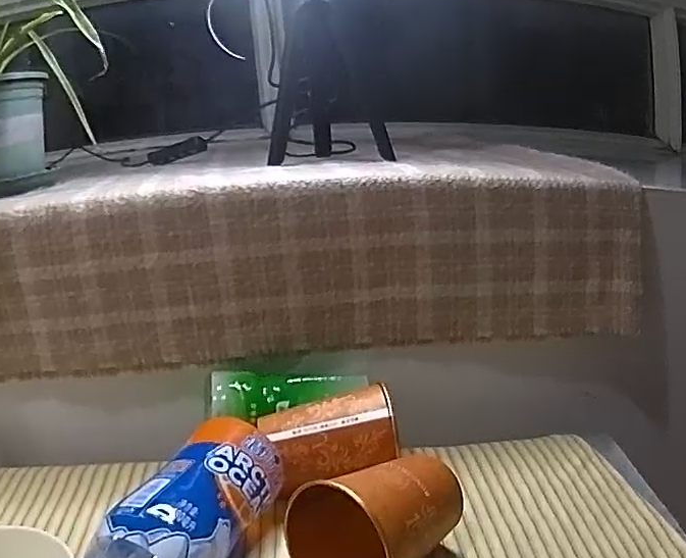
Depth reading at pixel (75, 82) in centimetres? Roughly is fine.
about 111 centimeters
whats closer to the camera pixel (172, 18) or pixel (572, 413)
pixel (572, 413)
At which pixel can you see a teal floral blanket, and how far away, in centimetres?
no teal floral blanket in view
